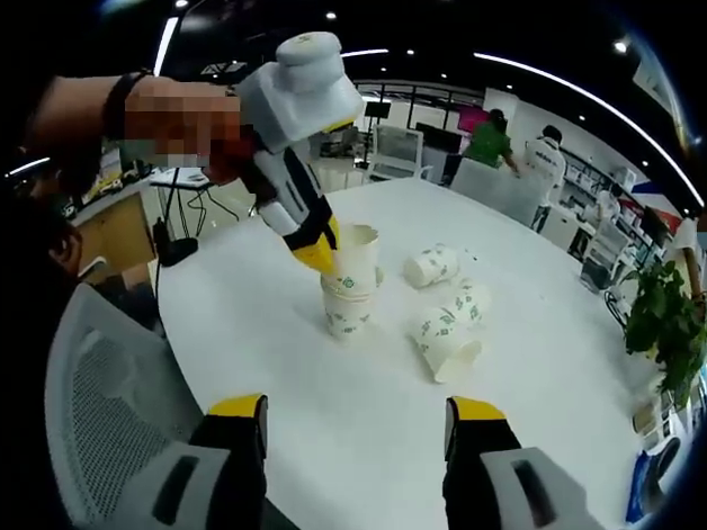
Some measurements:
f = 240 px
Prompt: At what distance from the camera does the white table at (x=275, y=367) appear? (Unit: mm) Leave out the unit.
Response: 259

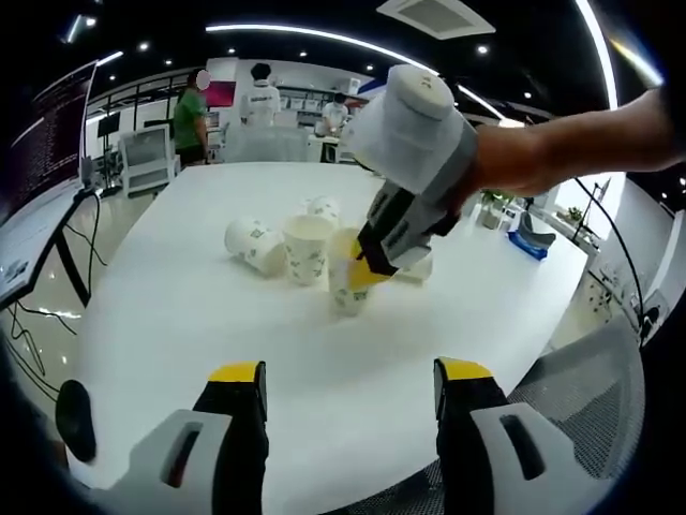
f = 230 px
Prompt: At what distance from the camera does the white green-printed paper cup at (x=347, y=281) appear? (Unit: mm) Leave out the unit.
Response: 246

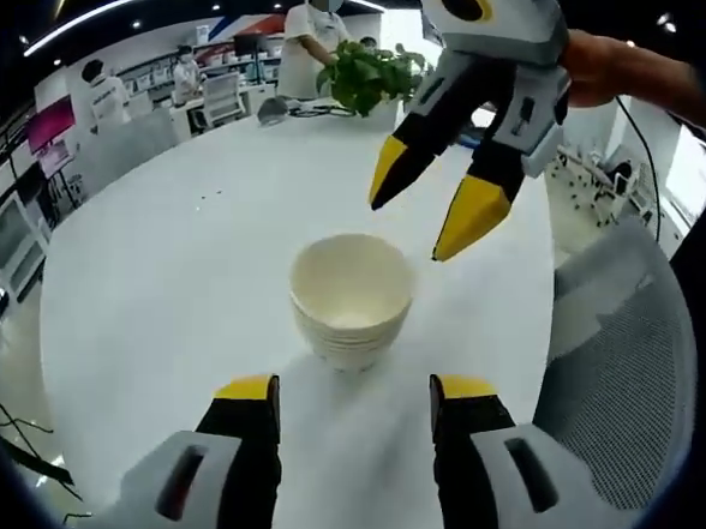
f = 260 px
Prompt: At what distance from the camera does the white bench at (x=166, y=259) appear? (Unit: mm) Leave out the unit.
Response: 319

